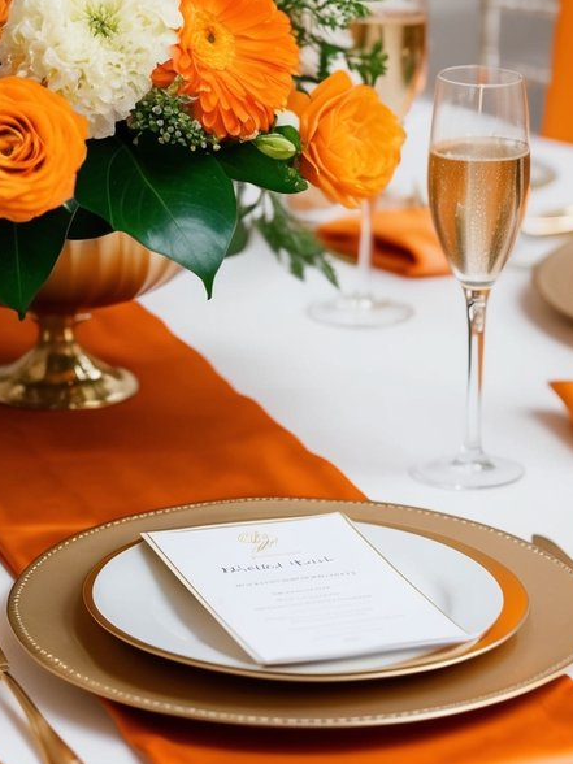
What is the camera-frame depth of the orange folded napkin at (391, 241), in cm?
172.0
